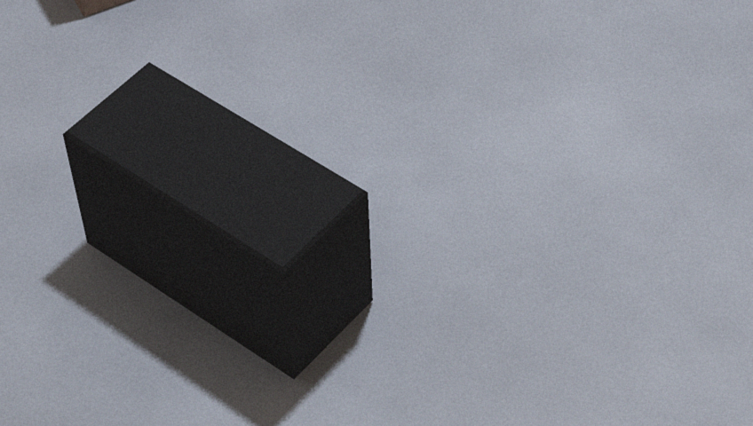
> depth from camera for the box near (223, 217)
approximately 0.407 metres
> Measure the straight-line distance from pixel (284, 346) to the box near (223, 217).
approximately 0.033 metres
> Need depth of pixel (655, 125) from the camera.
approximately 0.474 metres
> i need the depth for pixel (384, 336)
approximately 0.435 metres
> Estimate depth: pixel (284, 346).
approximately 0.419 metres
